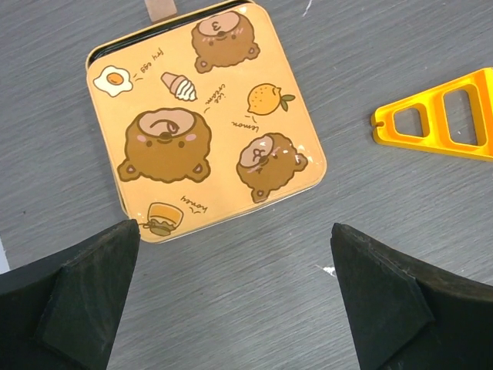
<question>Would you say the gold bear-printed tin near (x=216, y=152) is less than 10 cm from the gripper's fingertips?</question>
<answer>no</answer>
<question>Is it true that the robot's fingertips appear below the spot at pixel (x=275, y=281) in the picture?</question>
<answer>no</answer>
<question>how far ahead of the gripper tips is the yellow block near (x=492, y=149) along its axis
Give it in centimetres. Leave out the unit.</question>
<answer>15.4</answer>
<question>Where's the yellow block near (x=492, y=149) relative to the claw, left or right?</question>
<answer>right</answer>
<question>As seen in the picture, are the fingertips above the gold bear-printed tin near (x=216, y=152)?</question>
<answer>no</answer>
